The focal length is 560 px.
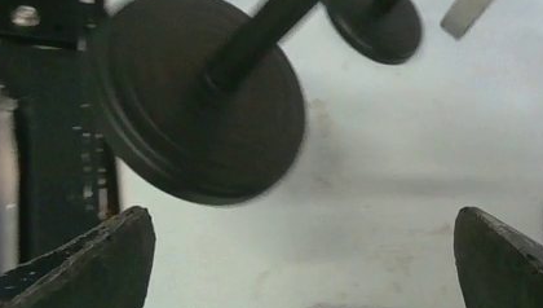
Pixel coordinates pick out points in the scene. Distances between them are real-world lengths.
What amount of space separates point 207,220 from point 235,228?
0.020 m

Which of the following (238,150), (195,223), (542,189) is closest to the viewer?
(238,150)

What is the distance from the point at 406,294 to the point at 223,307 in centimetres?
15.0

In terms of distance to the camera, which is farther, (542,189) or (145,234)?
(542,189)

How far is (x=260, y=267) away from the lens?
14.73 inches

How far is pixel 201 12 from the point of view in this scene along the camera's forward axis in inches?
11.30

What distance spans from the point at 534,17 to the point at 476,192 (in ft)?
1.114

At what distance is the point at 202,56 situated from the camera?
0.275 metres

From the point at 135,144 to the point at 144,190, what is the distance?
0.421 feet

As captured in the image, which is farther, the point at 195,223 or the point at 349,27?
the point at 349,27

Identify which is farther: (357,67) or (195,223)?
(357,67)

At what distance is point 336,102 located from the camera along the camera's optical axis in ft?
1.562

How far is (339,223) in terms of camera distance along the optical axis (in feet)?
1.378

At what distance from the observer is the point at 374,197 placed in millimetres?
447

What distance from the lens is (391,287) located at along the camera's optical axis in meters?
0.415

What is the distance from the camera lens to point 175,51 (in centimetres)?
27.0

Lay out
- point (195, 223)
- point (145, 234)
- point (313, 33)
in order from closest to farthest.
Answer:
point (145, 234)
point (195, 223)
point (313, 33)

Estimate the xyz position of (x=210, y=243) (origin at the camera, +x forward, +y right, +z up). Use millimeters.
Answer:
(366, -39, -58)

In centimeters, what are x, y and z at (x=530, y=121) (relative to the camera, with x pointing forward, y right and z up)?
(60.3, 28.9, 3.7)

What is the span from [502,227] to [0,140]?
0.299m

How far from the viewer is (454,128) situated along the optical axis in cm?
53.4

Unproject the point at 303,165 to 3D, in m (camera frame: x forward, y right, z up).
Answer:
(0.429, 0.025, -0.008)

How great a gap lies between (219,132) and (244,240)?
13.5 centimetres
